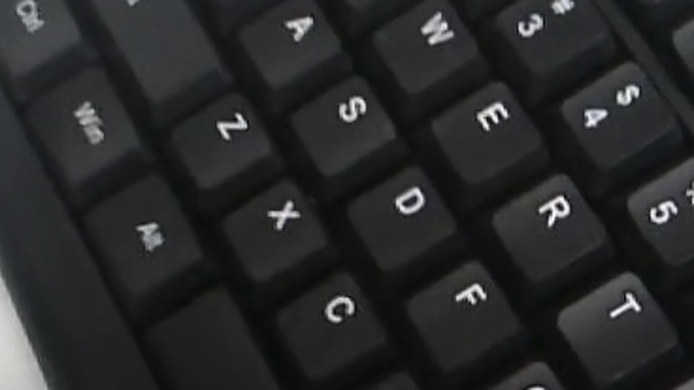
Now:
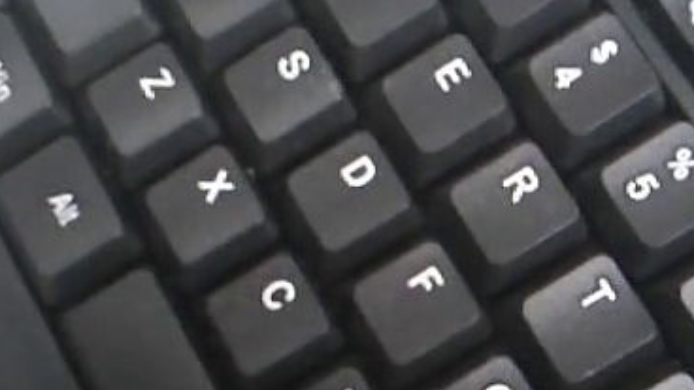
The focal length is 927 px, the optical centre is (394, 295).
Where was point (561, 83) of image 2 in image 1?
[589, 123]
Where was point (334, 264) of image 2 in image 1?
[389, 283]
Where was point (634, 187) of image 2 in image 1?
[656, 212]
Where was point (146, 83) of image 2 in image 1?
[222, 127]
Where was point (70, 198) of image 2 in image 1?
[155, 227]
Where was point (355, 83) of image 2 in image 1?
[406, 125]
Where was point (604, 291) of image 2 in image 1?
[630, 303]
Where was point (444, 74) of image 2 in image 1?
[485, 116]
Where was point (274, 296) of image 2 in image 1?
[335, 311]
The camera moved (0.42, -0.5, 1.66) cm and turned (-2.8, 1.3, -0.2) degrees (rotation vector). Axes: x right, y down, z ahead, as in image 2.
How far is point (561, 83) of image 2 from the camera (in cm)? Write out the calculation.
In image 1: (589, 123)
Lens distortion: small
Corrected for the turn = (589, 123) rotated by (2.8, -1.3, 0.2) degrees = (570, 77)
Shift in x = 570 − 561 = 9 px, too small to triangulate
Depth ≈ 12.9 cm
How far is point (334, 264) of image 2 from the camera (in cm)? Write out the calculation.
In image 1: (389, 283)
Lens distortion: small
Corrected for the turn = (389, 283) rotated by (2.8, -1.3, 0.2) degrees = (368, 238)
Shift in x = 368 − 334 = 34 px
Pixels from centre = 368 − 394 = -26 px
Depth = (focal length × move right − pixels from centre × move ahead) / shift = (927 × 0.42 − (-26) × 1.66) / 34 = (389.34 − (-43.16)) / 34 = 432.5 / 34 = 12.7 cm
